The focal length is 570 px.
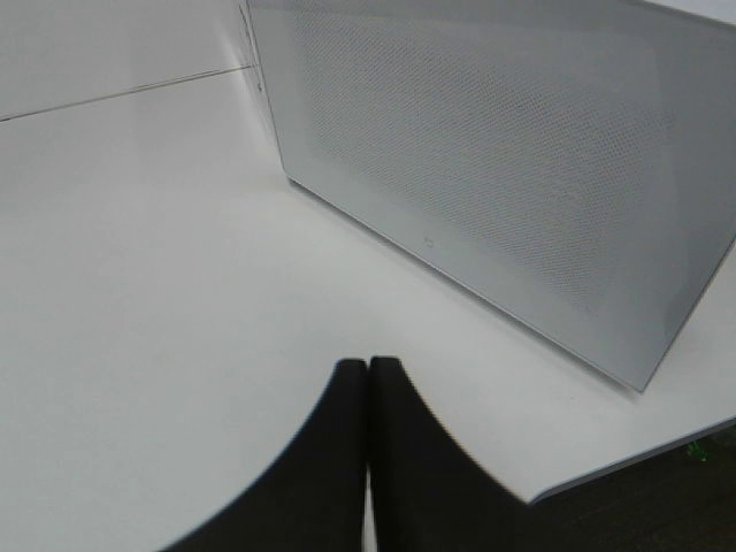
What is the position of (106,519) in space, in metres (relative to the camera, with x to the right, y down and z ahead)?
(-0.158, 0.164, 0.350)

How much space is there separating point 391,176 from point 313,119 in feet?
0.298

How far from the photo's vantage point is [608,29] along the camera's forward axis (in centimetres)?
23.0

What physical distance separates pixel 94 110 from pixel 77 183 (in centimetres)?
13.5

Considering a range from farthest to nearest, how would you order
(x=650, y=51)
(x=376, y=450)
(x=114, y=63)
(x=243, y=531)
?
(x=114, y=63)
(x=650, y=51)
(x=376, y=450)
(x=243, y=531)

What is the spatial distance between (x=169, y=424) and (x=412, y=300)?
0.196 metres

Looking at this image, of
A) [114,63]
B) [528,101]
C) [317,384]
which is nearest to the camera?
[528,101]

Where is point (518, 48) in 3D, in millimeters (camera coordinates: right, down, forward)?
(72, -95, 269)

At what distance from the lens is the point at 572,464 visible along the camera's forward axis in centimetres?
35.2

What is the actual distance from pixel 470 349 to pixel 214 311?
0.665 ft

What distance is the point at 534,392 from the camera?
1.261ft

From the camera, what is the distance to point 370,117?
1.286 feet

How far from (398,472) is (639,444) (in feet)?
1.111

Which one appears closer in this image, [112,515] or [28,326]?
[112,515]

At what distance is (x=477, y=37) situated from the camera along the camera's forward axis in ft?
0.927

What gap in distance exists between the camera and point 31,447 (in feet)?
1.266

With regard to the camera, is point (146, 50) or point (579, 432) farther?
point (146, 50)

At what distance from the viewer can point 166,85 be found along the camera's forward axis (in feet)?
2.293

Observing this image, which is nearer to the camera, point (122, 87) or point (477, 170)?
point (477, 170)

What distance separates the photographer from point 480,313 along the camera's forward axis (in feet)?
1.416

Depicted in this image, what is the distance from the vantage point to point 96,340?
1.452ft

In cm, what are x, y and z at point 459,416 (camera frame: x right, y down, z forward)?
(6.2, 11.0, 37.7)

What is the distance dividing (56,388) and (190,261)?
139 mm
